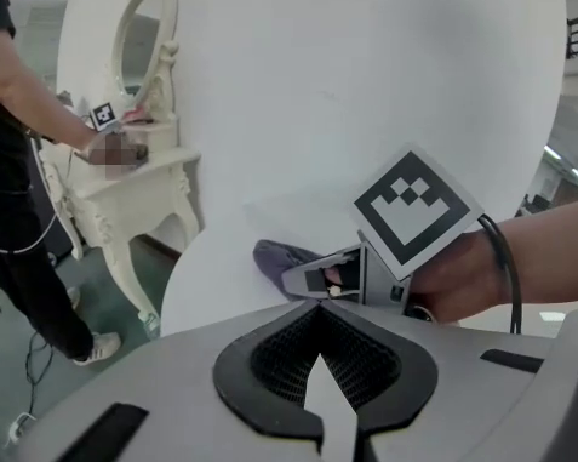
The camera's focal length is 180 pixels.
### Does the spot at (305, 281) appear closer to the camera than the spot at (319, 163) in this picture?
Yep

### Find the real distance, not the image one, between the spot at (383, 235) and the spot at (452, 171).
0.568 metres

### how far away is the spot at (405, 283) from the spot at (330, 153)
0.508 metres

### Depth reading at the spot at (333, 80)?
0.408 metres

